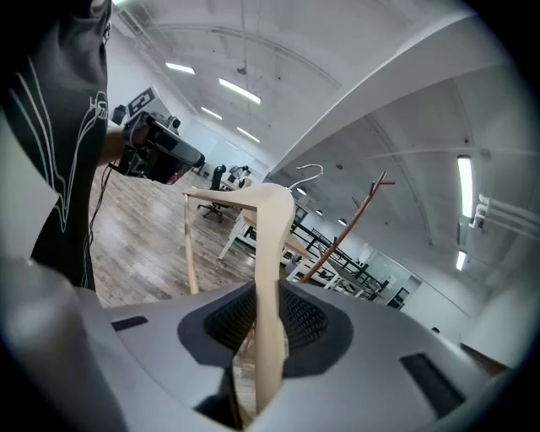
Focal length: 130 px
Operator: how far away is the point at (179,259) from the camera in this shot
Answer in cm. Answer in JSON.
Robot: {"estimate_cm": 123.1}
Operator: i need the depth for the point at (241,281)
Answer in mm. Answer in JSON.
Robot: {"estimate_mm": 1602}
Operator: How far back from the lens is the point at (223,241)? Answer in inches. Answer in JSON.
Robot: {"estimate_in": 85.8}
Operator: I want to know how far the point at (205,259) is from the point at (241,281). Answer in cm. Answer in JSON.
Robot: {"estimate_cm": 56.7}
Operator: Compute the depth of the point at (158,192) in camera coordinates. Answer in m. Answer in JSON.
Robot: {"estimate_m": 2.027}
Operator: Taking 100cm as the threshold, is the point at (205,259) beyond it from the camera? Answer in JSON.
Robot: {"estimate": true}
